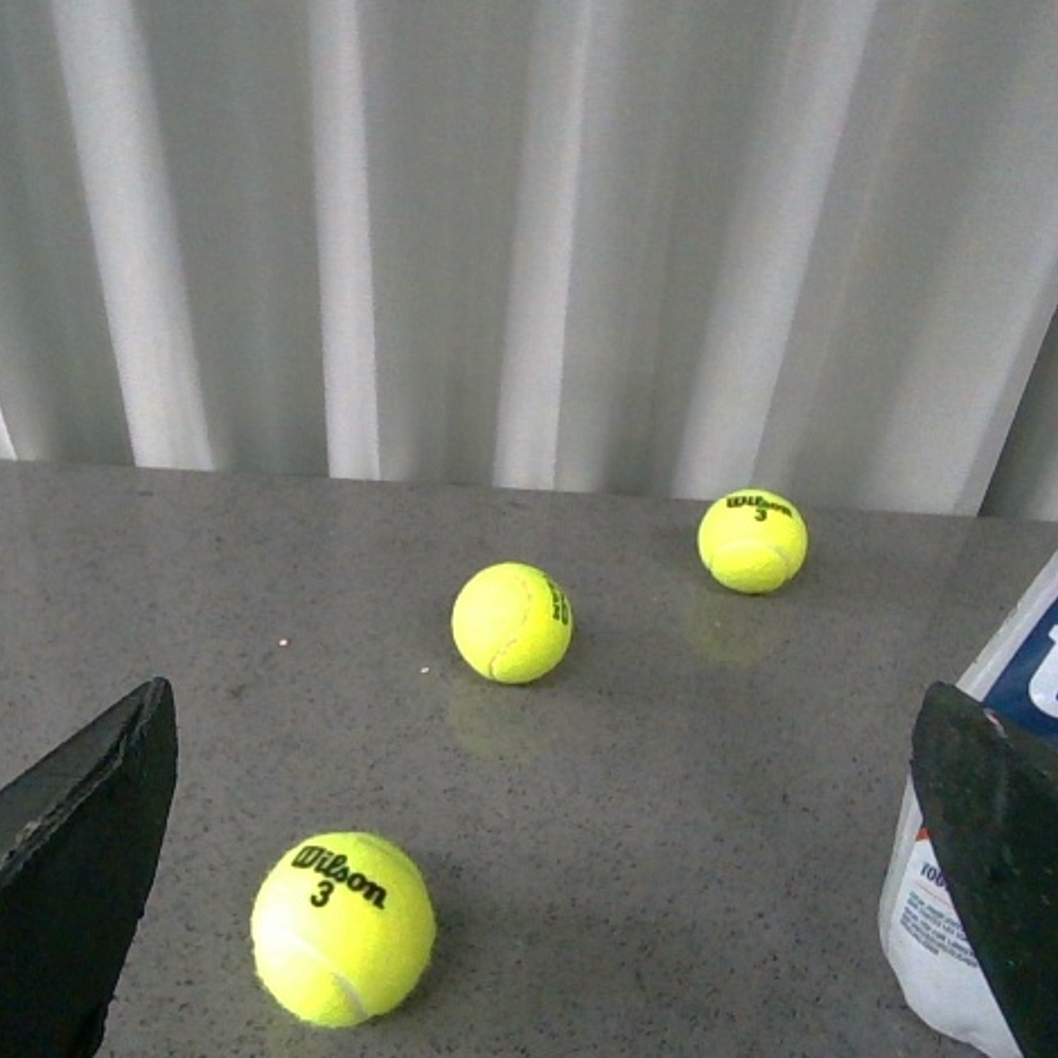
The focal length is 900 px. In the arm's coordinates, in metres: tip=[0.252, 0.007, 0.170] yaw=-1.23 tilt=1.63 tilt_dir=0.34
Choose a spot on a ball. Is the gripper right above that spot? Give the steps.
Ball: pixel (344, 917)
Going straight down, the gripper lands: below the picture
Gap right in the picture: about -0.041 m
Gap up in the picture: about 0.138 m
Picture right, in the arm's axes = (cos(yaw), sin(yaw)) = (cos(-1.23), sin(-1.23)) = (0.334, -0.942)
Picture up, in the arm's axes = (-sin(yaw), cos(yaw)) = (0.942, 0.334)
Move = gap right * picture right + gap up * picture up = -0.041 * (0.334, -0.942) + 0.138 * (0.942, 0.334) = (0.116, 0.085) m
New position = tip + move = (0.252, 0.007) + (0.116, 0.085) = (0.368, 0.092) m
Length of the move = sqrt(0.116^2 + 0.085^2) = 0.144 m
Lined up (within 0.02 m)? 0.144 >= 0.02, so no
